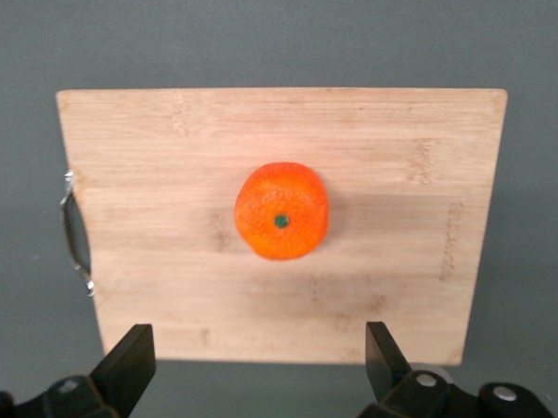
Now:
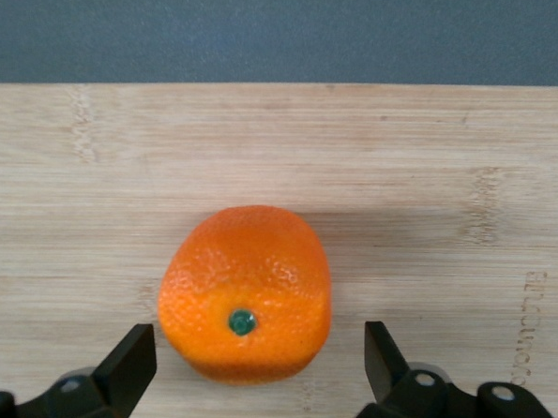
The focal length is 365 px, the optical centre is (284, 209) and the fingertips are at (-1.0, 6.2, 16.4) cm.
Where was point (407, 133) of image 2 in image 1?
[375, 117]
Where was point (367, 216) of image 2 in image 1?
[351, 168]
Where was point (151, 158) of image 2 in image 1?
[219, 134]
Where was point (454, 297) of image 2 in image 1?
[405, 219]
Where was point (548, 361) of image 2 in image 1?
[464, 259]
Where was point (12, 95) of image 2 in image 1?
[136, 96]
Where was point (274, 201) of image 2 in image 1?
[294, 159]
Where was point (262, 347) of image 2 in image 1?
[292, 234]
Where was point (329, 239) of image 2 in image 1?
[328, 182]
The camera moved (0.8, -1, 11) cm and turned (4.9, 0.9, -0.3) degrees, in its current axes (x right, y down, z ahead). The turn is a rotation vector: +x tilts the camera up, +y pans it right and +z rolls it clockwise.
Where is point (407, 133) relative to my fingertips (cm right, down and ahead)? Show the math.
In image 1: (375, 117)
Lens distortion: small
Corrected for the turn = (375, 117) rotated by (-4.9, -0.9, 0.3) degrees = (368, 150)
Parallax in x = 368 - 407 = -39 px
Pixels from centre = 368 - 284 = 84 px
Depth = (focal length × move right - pixels from centre × move ahead) / parallax = (365 × 0.8 - 84 × 11) / (-39) = (292 - 924) / (-39) = -632 / (-39) = 16.2 cm
Right of the camera = (x - centre x) × depth / focal length = (407 - 284) × 16.2 / 365 = 5.5 cm
Down from the camera = (y - centre y) × depth / focal length = (133 - 209) × 16.2 / 365 = -3.4 cm
From the fingertips = (right, down, depth) - fingertips = (5.5, -3.4, 16.2) - (-1.0, 6.2, 16.4) = (6.5, -9.6, -0.2) cm
Between the fingers? no
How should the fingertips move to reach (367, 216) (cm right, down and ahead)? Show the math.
In image 1: (351, 168)
Lens distortion: small
Corrected for the turn = (351, 168) rotated by (-4.9, -0.9, 0.3) degrees = (345, 200)
Parallax in x = 345 - 367 = -22 px
Pixels from centre = 345 - 284 = 61 px
Depth = (focal length × move right - pixels from centre × move ahead) / parallax = (365 × 0.8 - 61 × 11) / (-22) = (292 - 671) / (-22) = -379 / (-22) = 17.2 cm
Right of the camera = (x - centre x) × depth / focal length = (367 - 284) × 17.2 / 365 = 3.9 cm
Down from the camera = (y - centre y) × depth / focal length = (216 - 209) × 17.2 / 365 = 0.3 cm
From the fingertips = (right, down, depth) - fingertips = (3.9, 0.3, 17.2) - (-1.0, 6.2, 16.4) = (4.9, -5.9, 0.8) cm
Between the fingers? no
